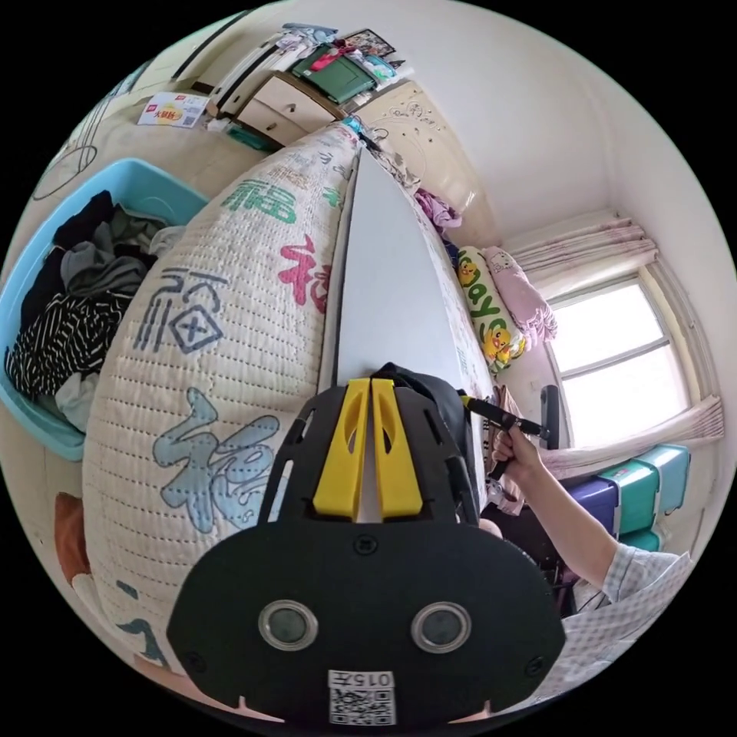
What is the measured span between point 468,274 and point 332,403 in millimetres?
1833

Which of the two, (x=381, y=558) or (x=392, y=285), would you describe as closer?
(x=381, y=558)

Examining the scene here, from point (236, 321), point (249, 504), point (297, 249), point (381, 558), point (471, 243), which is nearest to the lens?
point (381, 558)

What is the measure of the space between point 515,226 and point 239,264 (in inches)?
116.27

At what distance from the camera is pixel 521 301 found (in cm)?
121.4

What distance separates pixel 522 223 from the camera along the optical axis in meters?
1.736

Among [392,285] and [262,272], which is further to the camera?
[392,285]

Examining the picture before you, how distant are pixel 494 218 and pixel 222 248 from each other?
2.760 meters

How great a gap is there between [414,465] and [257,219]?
275 millimetres

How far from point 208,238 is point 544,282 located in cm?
248.6

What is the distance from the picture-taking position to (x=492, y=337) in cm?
136.6

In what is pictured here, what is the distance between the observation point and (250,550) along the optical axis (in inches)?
1.61

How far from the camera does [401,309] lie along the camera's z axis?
1.223 ft

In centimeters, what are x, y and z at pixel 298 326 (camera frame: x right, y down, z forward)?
(-6.8, -4.8, 19.3)

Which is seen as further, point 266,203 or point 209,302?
point 266,203

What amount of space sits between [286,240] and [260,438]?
21.5 centimetres

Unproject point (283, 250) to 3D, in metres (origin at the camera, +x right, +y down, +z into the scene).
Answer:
(-0.095, -0.139, 0.200)

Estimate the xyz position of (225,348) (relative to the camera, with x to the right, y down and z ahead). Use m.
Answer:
(-0.102, -0.020, 0.129)

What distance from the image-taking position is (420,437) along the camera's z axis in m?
0.084

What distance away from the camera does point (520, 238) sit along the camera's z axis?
1823 millimetres

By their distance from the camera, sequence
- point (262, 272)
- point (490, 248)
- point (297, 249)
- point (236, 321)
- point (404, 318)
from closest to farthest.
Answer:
point (236, 321)
point (262, 272)
point (297, 249)
point (404, 318)
point (490, 248)

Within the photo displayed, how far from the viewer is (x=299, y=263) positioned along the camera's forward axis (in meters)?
0.218

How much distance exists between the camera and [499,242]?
201.0 cm
